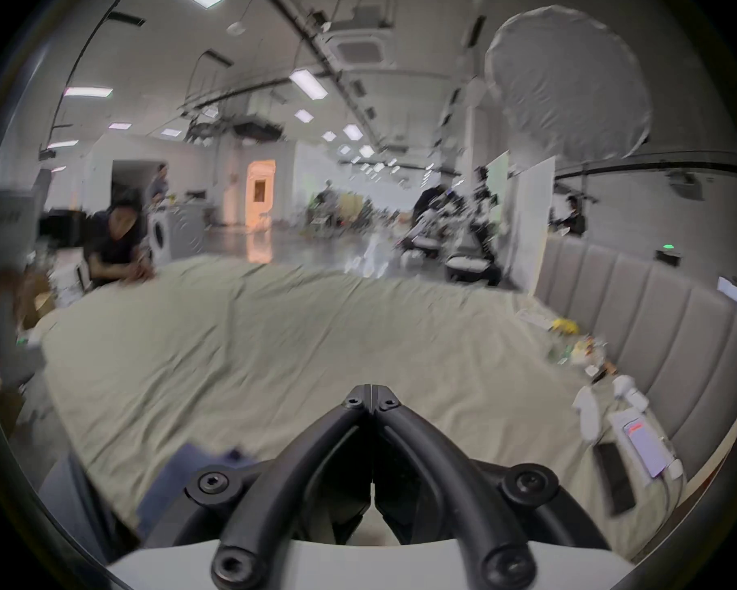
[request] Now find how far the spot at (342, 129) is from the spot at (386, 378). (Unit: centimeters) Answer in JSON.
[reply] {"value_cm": 811.9}
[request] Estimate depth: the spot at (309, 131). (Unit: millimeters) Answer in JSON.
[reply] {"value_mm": 6276}
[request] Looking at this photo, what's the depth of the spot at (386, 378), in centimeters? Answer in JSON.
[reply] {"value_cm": 42.8}
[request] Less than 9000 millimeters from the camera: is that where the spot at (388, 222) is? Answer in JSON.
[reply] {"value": true}
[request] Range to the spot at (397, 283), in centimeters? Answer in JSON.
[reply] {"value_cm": 100.8}
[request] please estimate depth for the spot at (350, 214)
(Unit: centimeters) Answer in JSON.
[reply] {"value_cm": 669.9}
